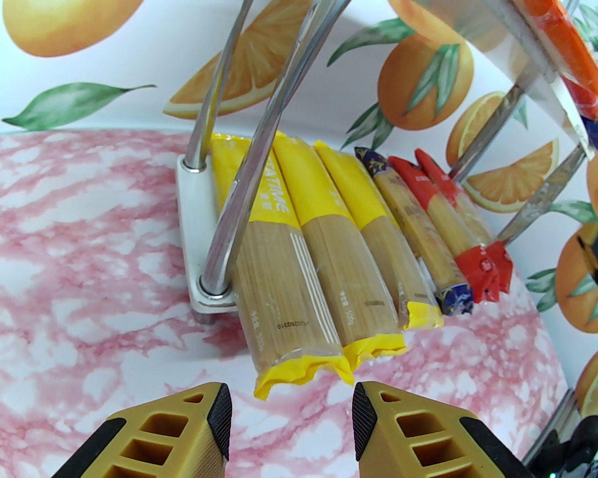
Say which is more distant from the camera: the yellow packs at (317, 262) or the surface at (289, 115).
the surface at (289, 115)
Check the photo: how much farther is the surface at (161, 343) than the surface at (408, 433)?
20.2 centimeters
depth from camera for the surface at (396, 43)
47.9 centimeters
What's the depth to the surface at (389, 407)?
7.1 centimeters
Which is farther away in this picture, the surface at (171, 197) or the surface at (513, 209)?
the surface at (513, 209)
